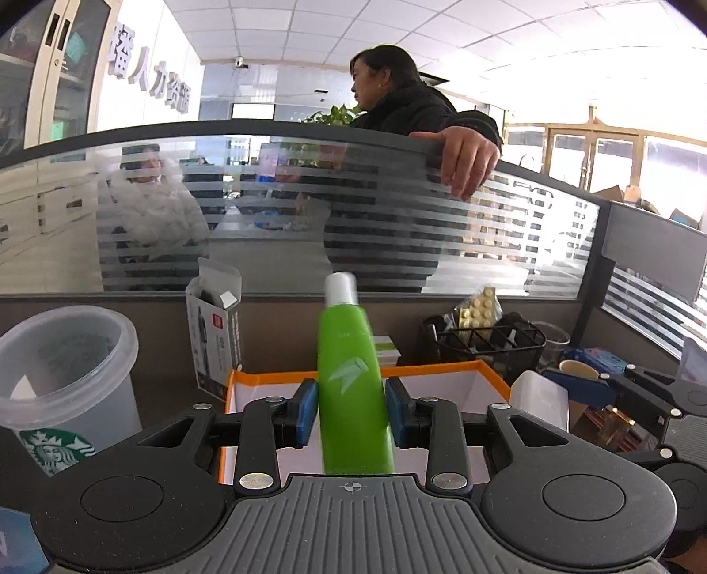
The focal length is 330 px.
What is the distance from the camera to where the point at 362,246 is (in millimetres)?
426

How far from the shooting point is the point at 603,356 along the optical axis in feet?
1.550

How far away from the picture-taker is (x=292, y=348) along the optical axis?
1.491ft

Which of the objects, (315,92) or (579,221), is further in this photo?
(315,92)

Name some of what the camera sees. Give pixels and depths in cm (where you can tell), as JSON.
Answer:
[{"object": "open white carton", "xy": [217, 336], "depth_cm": 35.5}, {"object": "white cap", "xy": [341, 290], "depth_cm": 18.8}, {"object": "glass partition", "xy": [309, 212]}]

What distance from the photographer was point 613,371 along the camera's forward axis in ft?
1.392

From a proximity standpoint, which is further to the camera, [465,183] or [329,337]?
[465,183]

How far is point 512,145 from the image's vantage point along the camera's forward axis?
4.507 metres

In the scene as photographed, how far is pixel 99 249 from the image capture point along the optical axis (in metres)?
0.334

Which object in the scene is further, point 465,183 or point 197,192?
point 465,183

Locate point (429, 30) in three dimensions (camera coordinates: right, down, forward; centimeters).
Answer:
(74.4, -273.0, 236.2)

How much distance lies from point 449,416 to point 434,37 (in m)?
3.799

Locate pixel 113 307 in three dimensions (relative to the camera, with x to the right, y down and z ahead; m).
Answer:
(-0.327, 0.003, 0.361)

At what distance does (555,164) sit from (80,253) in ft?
16.958

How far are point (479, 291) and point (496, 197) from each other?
15.0 cm

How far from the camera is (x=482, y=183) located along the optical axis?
0.397 m

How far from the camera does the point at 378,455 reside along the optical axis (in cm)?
11.8

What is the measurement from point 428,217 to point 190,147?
0.319 meters
